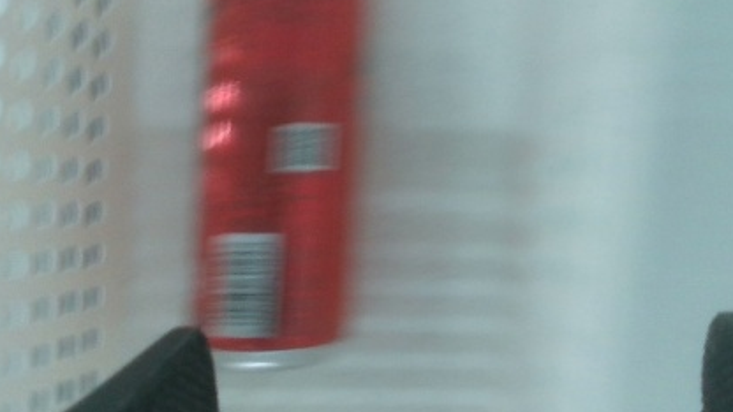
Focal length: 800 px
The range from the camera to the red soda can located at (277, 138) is 25 centimeters.
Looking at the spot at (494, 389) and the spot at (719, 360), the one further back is the spot at (494, 389).
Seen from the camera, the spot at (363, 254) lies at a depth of 31 centimeters.
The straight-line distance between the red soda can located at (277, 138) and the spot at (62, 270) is 9 centimeters.
